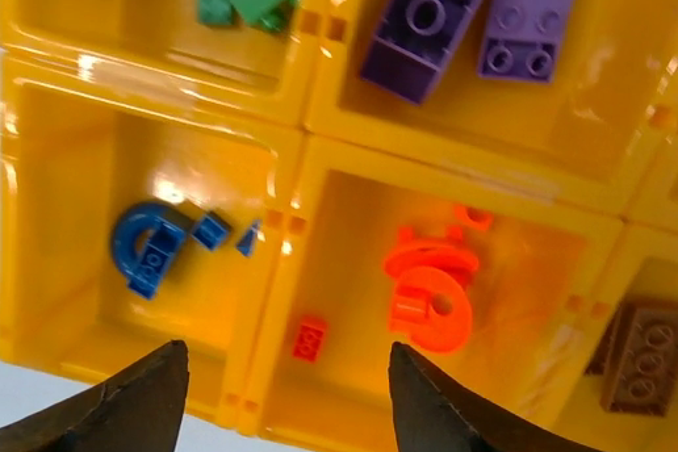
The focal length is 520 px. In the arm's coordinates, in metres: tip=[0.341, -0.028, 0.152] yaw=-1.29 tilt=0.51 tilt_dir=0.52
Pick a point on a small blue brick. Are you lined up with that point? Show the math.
Small blue brick: pixel (210, 233)
Going straight down, the gripper lands at: (332, 231)
Error right in the image: about -0.065 m
Error up in the image: about -0.002 m
Image right, in the arm's axes = (cos(yaw), sin(yaw)) = (cos(-1.29), sin(-1.29)) = (0.277, -0.961)
Image up, in the arm's axes = (-sin(yaw), cos(yaw)) = (0.961, 0.277)
Move = error right * image right + error up * image up = -0.065 * (0.277, -0.961) + (-0.002) * (0.961, 0.277) = (-0.020, 0.062) m
Goal = tip + move = (0.341, -0.028) + (-0.020, 0.062) = (0.321, 0.034) m
Length of the move = sqrt((-0.020)^2 + 0.062^2) = 0.065 m
Lined up (within 0.02 m)? 0.065 >= 0.02, so no
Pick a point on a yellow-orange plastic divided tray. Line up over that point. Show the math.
Yellow-orange plastic divided tray: pixel (132, 103)
Going straight down, the gripper lands at: (332, 231)
Error right in the image: about -0.068 m
Error up in the image: about 0.067 m
Image right, in the arm's axes = (cos(yaw), sin(yaw)) = (cos(-1.29), sin(-1.29)) = (0.277, -0.961)
Image up, in the arm's axes = (-sin(yaw), cos(yaw)) = (0.961, 0.277)
Move = error right * image right + error up * image up = -0.068 * (0.277, -0.961) + 0.067 * (0.961, 0.277) = (0.046, 0.084) m
Goal = tip + move = (0.341, -0.028) + (0.046, 0.084) = (0.387, 0.056) m
Length of the move = sqrt(0.046^2 + 0.084^2) = 0.096 m
Lined up to begin with (within 0.02 m)? 0.096 >= 0.02, so no
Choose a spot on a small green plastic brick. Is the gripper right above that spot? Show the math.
Small green plastic brick: pixel (213, 4)
Going straight down, the gripper lands at: (332, 231)
Error right in the image: about -0.054 m
Error up in the image: about 0.107 m
Image right, in the arm's axes = (cos(yaw), sin(yaw)) = (cos(-1.29), sin(-1.29)) = (0.277, -0.961)
Image up, in the arm's axes = (-sin(yaw), cos(yaw)) = (0.961, 0.277)
Move = error right * image right + error up * image up = -0.054 * (0.277, -0.961) + 0.107 * (0.961, 0.277) = (0.088, 0.082) m
Goal = tip + move = (0.341, -0.028) + (0.088, 0.082) = (0.429, 0.054) m
Length of the move = sqrt(0.088^2 + 0.082^2) = 0.120 m
Lined up (within 0.02 m)? 0.120 >= 0.02, so no
